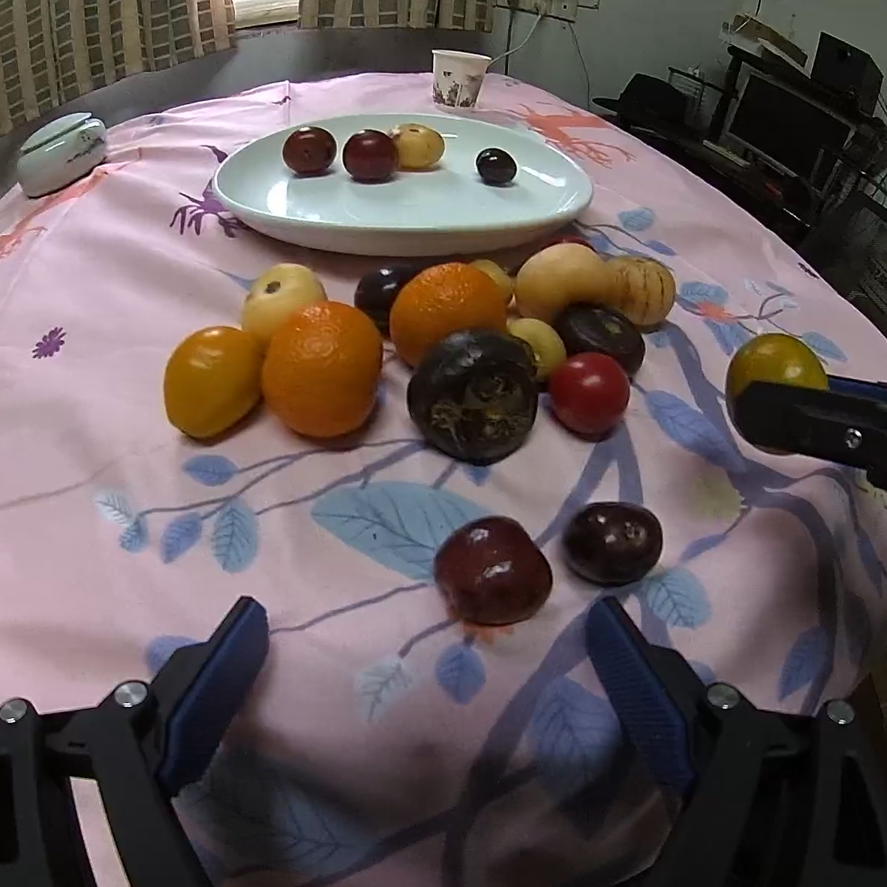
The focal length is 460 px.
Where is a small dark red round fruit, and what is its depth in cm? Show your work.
Position in the image: (590, 386)
Endpoints: (564, 362), (615, 424)
Span in pixels = sqrt((615 - 564)^2 + (424 - 362)^2) = 80 px
True span: about 2.9 cm
Distance from the camera = focal length * true span / span in pixels = 460 * 2.9 / 80 = 16.7 cm
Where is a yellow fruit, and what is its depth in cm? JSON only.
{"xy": [210, 380], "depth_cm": 14.4}
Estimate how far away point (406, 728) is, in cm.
9.3
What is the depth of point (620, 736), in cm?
8.9
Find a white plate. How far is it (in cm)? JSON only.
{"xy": [444, 211], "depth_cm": 25.9}
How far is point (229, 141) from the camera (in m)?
0.374
